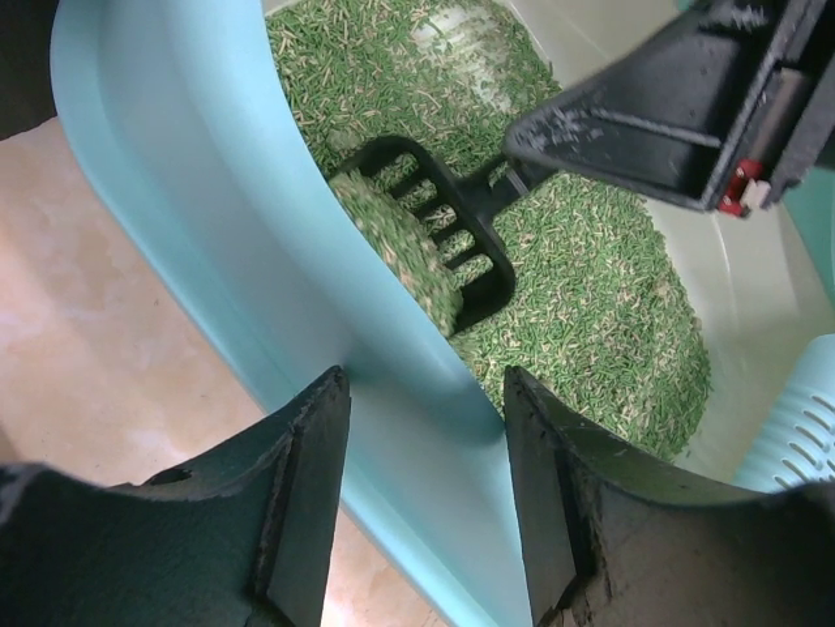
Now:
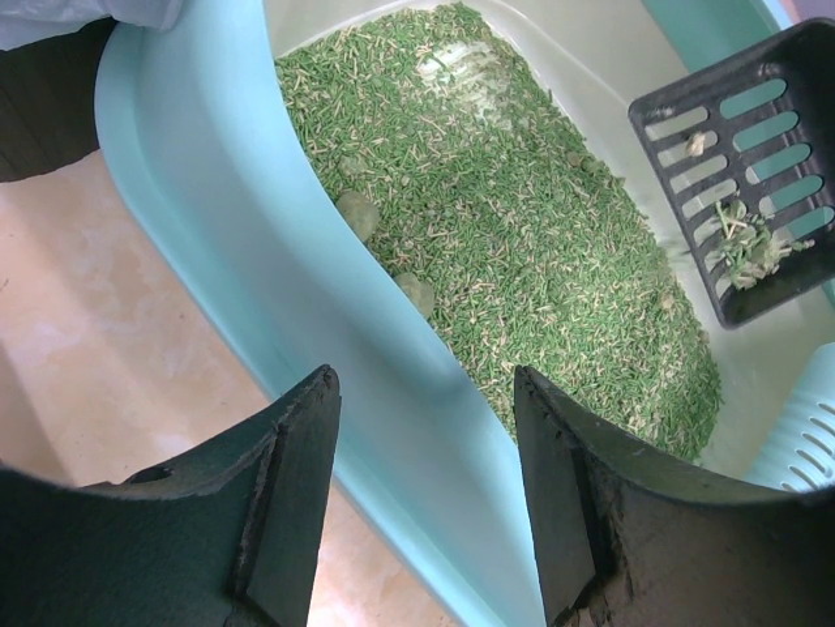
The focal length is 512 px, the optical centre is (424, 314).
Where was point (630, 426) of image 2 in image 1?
[624, 416]
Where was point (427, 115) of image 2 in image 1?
[422, 86]
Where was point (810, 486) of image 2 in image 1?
[802, 479]
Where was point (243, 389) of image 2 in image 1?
[223, 382]
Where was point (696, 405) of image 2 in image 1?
[686, 393]
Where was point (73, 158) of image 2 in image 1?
[28, 125]
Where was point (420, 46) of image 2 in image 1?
[416, 9]
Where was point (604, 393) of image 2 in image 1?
[598, 382]
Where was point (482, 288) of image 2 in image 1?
hidden
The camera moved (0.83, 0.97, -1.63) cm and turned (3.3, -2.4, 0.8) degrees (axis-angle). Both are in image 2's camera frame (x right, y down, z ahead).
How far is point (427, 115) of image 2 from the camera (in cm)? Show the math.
In image 1: (422, 86)
Lens distortion: small
With the camera's turn undone = (422, 86) rotated by (-3.3, 2.4, -0.8) degrees = (440, 120)
Disparity in x = 440 - 427 = 13 px
Pixels from centre = 440 - 424 = 16 px
Depth = (focal length × move right - pixels from centre × move ahead) / disparity = (512 × 0.83 - 16 × (-1.63)) / 13 = (424.96 - (-26.08)) / 13 = 451.04 / 13 = 34.7 cm
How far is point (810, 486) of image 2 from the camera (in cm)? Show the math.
In image 1: (802, 479)
Lens distortion: small
With the camera's turn undone = (802, 479) rotated by (-3.3, 2.4, -0.8) degrees = (847, 513)
Disparity in x = 847 - 810 = 37 px
Pixels from centre = 847 - 424 = 423 px
Depth = (focal length × move right - pixels from centre × move ahead) / disparity = (512 × 0.83 - 423 × (-1.63)) / 37 = (424.96 - (-689.49)) / 37 = 1114.45 / 37 = 30.1 cm
